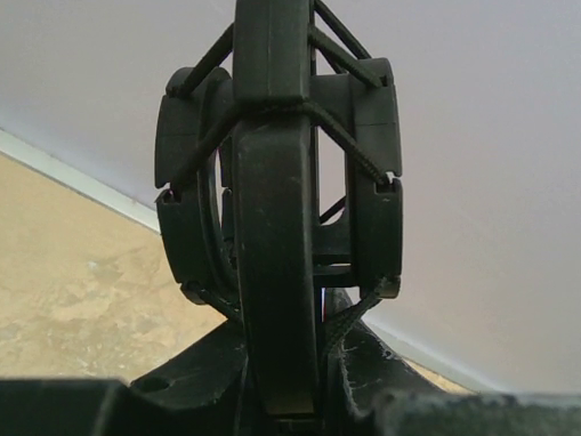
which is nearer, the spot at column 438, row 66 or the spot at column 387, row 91 the spot at column 387, row 91
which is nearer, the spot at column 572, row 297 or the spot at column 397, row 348 the spot at column 572, row 297
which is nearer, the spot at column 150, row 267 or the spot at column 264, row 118 the spot at column 264, row 118
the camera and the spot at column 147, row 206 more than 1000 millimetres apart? no
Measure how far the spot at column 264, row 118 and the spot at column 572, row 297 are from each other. approximately 617 millimetres
